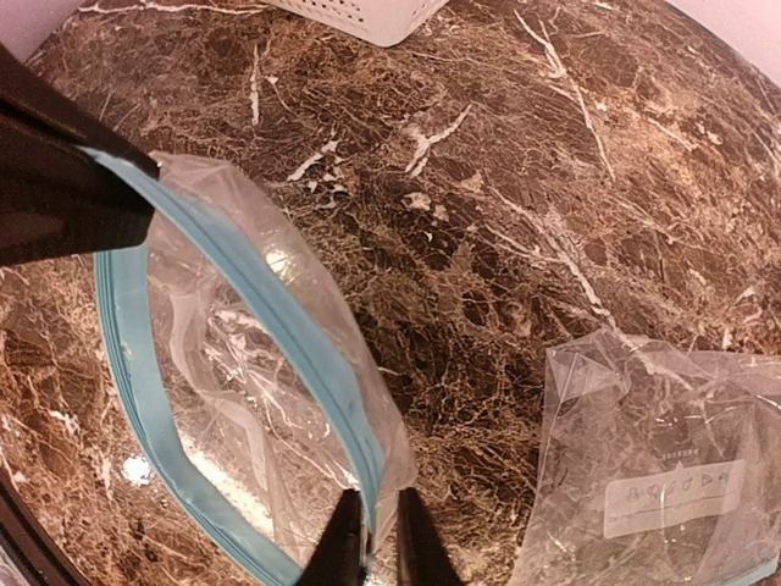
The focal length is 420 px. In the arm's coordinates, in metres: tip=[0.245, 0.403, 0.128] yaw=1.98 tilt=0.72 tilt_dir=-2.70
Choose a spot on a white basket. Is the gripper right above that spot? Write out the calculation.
White basket: pixel (383, 23)
Where the gripper would land: (386, 455)
Error right in the image ≈ 0.000 m
Error up in the image ≈ 0.257 m
Image right, in the arm's axes = (cos(yaw), sin(yaw)) = (cos(1.98), sin(1.98)) = (-0.398, 0.917)
Image up, in the arm's axes = (-sin(yaw), cos(yaw)) = (-0.917, -0.398)
Move = error right × image right + error up × image up = 0.000 × (-0.398, 0.917) + 0.257 × (-0.917, -0.398) = (-0.236, -0.102) m
Goal = tip + move = (0.245, 0.403) + (-0.236, -0.102) = (0.009, 0.301) m
Distance to move = √((-0.236)² + (-0.102)²) = 0.257 m
Lined up (within 0.02 m)? 0.257 ≥ 0.02, so no
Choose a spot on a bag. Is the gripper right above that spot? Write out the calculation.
Bag: pixel (275, 415)
Where the gripper would land: (386, 455)
Error right in the image ≈ -0.059 m
Error up in the image ≈ 0.019 m
Image right, in the arm's axes = (cos(yaw), sin(yaw)) = (cos(1.98), sin(1.98)) = (-0.398, 0.917)
Image up, in the arm's axes = (-sin(yaw), cos(yaw)) = (-0.917, -0.398)
Move = error right × image right + error up × image up = -0.059 × (-0.398, 0.917) + 0.019 × (-0.917, -0.398) = (0.006, -0.062) m
Goal = tip + move = (0.245, 0.403) + (0.006, -0.062) = (0.251, 0.341) m
Distance to move = √(0.006² + (-0.062)²) = 0.062 m
Lined up (within 0.02 m)? 0.062 ≥ 0.02, so no
